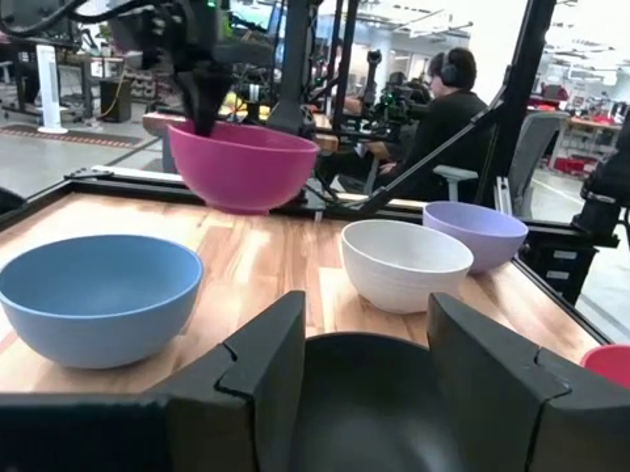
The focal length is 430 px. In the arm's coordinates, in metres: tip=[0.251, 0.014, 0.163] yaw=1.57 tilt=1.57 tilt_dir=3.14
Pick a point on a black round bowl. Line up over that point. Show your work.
Black round bowl: at (372, 428)
Spot straight below the gripper: below the picture
Offset right in the picture ≈ 0.037 m
Offset up in the picture ≈ 0.137 m
Picture right, in the arm's axes = (cos(yaw), sin(yaw)) = (cos(1.57), sin(1.57)) = (0.001, 1.000)
Picture up, in the arm's axes = (-sin(yaw), cos(yaw)) = (-1.000, 0.001)
Move = offset right × picture right + offset up × picture up = 0.037 × (0.001, 1.000) + 0.137 × (-1.000, 0.001) = (-0.137, 0.037) m
New position = tip + move = (0.251, 0.014) + (-0.137, 0.037) = (0.114, 0.051) m
Length of the move = √((-0.137)² + 0.037²) = 0.142 m
Lined up before the move (within 0.02 m)? 0.142 ≥ 0.02, so no
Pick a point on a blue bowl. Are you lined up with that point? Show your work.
Blue bowl: at (97, 293)
Spot straight below the gripper: below the picture
Offset right in the picture ≈ -0.212 m
Offset up in the picture ≈ 0.253 m
Picture right, in the arm's axes = (cos(yaw), sin(yaw)) = (cos(1.57), sin(1.57)) = (0.001, 1.000)
Picture up, in the arm's axes = (-sin(yaw), cos(yaw)) = (-1.000, 0.001)
Move = offset right × picture right + offset up × picture up = -0.212 × (0.001, 1.000) + 0.253 × (-1.000, 0.001) = (-0.253, -0.212) m
New position = tip + move = (0.251, 0.014) + (-0.253, -0.212) = (-0.002, -0.198) m
Length of the move = √((-0.253)² + (-0.212)²) = 0.330 m
Lined up (within 0.02 m)? 0.330 ≥ 0.02, so no
